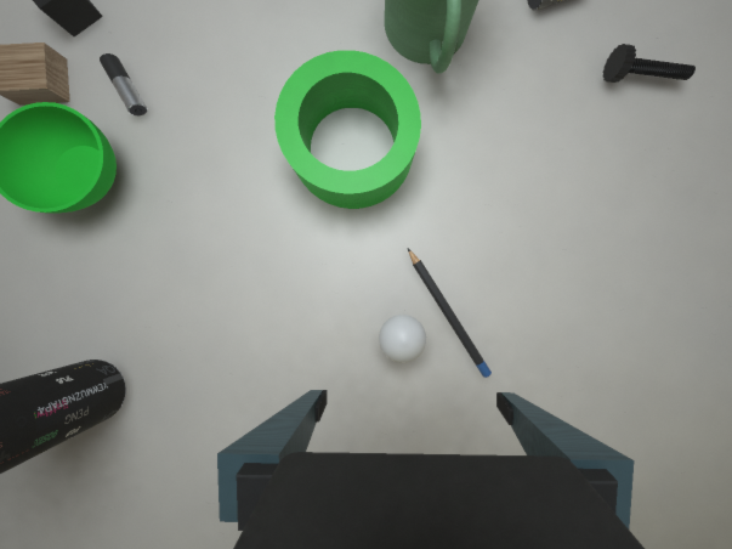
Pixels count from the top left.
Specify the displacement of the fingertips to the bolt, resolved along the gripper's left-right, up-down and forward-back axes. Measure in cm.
right: 19.7 centimetres, up: 23.7 centimetres and forward: 13.7 centimetres

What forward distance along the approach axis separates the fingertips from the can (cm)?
4.5 centimetres

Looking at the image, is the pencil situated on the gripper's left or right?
right

